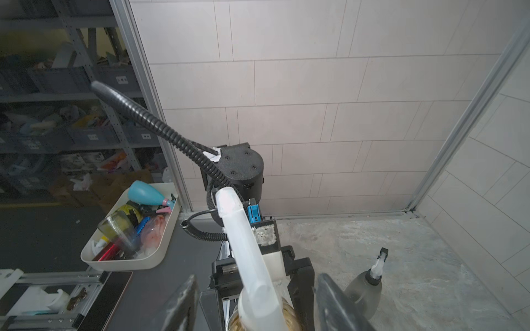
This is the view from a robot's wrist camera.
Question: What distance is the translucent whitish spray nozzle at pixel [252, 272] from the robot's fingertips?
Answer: 0.5 cm

